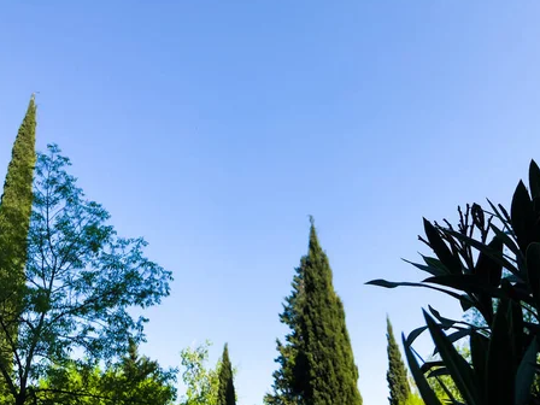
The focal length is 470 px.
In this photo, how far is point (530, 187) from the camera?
2304 millimetres

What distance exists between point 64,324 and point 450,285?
35.3ft

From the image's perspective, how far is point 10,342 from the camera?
10713 millimetres

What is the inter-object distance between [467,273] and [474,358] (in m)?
0.68

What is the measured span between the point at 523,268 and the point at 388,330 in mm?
32464

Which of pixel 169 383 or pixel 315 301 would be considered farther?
pixel 315 301

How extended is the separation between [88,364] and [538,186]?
1109cm

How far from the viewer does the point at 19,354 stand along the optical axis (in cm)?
1067

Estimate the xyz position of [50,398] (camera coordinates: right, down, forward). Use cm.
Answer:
(-494, 440, 1102)

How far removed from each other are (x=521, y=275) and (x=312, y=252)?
26109mm

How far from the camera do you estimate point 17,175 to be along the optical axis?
17144 millimetres

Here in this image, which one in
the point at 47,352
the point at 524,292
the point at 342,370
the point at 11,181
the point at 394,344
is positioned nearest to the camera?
the point at 524,292

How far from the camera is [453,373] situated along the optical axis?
5.66ft

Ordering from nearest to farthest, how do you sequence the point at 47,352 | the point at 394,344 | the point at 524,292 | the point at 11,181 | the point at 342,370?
the point at 524,292, the point at 47,352, the point at 11,181, the point at 342,370, the point at 394,344

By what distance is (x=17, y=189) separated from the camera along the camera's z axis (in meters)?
16.0

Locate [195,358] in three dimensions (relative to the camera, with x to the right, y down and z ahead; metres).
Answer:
(-5.33, 11.31, 34.91)

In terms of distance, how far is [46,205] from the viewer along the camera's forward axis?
12.1 m

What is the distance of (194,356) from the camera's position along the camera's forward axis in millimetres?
34969

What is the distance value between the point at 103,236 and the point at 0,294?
2.47 metres

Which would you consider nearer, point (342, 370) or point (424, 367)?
point (424, 367)

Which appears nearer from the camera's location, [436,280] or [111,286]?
[436,280]

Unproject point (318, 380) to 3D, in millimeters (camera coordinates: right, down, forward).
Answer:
(2429, 8697, 23336)

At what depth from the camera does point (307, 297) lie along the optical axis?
26.4 metres
